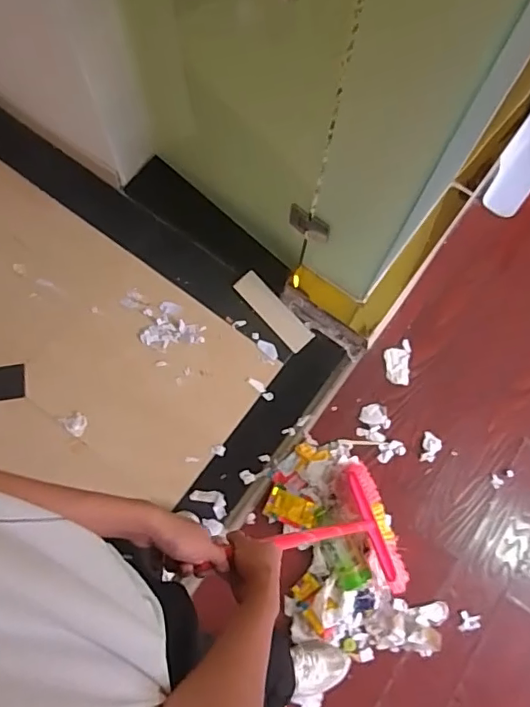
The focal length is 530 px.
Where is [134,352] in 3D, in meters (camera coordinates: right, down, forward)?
(-0.359, -0.003, 1.453)

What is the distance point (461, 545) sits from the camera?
51.69 inches

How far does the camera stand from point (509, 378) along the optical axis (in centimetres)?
140.9

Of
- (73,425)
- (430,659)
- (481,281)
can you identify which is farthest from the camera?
(481,281)

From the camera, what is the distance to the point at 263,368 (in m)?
1.455

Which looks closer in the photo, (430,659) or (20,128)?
(430,659)

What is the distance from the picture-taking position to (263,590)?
0.536 m

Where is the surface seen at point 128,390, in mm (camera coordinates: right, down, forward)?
(-371, 102, 1430)

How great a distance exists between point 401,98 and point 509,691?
4.457 feet

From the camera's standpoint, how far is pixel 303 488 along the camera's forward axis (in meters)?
1.334

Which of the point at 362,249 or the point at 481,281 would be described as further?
the point at 481,281

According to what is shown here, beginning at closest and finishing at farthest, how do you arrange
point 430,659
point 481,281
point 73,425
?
1. point 430,659
2. point 73,425
3. point 481,281

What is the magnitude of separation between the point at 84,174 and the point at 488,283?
1.253m

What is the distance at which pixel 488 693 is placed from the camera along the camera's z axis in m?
1.228

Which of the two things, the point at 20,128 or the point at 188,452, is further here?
the point at 20,128

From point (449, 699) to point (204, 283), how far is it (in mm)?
1192

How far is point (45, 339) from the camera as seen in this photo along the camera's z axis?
145.6cm

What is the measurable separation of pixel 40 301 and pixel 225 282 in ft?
1.724

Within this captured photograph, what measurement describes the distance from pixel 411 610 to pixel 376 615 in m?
0.086

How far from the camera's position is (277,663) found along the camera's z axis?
71.6 cm

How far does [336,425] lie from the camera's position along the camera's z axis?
4.605 feet

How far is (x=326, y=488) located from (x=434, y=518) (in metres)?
0.284

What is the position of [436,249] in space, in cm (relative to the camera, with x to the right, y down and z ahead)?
(49.8, -30.3, 153.6)
